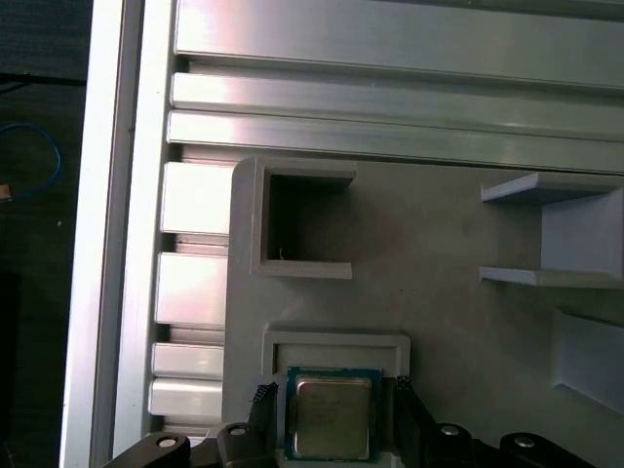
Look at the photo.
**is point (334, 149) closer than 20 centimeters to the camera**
yes

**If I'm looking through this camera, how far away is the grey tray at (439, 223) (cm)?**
16.6 centimeters

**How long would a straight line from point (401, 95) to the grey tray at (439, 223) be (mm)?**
61 millimeters

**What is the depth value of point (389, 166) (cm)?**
16.6 centimeters

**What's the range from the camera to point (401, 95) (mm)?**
173 millimeters

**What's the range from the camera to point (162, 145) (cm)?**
16.9 centimeters

